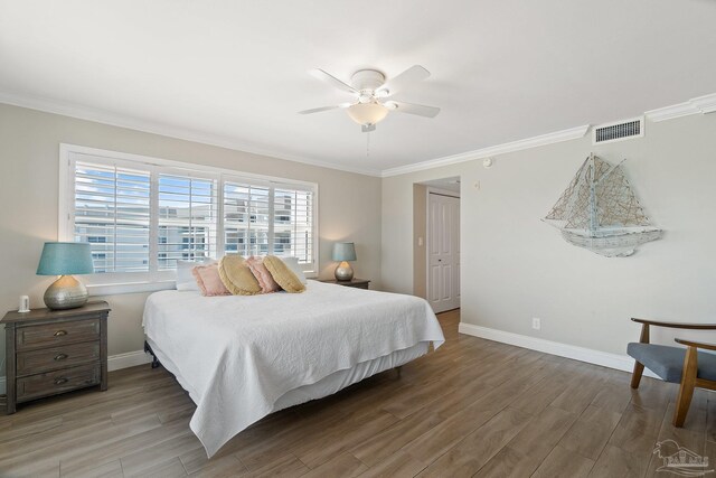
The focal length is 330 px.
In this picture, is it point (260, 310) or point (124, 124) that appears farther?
point (124, 124)

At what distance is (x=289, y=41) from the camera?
201 cm

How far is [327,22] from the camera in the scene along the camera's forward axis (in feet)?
6.01

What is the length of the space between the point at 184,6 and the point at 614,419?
3764 mm

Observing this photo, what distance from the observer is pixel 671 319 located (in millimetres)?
2988

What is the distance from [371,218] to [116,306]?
3.65 metres

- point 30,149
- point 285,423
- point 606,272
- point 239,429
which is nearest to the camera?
point 239,429

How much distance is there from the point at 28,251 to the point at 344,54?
3.10m

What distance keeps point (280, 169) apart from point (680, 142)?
4.21 m

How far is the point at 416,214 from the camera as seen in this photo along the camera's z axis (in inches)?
209

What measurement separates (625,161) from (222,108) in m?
3.90

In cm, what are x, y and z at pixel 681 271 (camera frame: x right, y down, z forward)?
(289, 29, 295)

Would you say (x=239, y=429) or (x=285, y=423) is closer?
(x=239, y=429)

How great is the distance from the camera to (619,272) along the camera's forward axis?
3291mm

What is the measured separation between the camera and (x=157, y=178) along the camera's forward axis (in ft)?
11.4

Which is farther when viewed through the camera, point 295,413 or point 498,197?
point 498,197

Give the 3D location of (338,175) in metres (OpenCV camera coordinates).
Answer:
(-0.30, -0.99, 5.12)

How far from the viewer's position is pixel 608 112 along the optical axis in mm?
3068

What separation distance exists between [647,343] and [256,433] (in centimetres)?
325

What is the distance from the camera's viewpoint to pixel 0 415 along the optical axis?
236 cm

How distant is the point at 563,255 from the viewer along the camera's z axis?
3.65 metres

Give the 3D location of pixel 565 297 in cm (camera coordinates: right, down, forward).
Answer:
(229, 64, 364)

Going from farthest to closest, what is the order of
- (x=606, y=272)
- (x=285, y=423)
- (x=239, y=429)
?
(x=606, y=272) → (x=285, y=423) → (x=239, y=429)
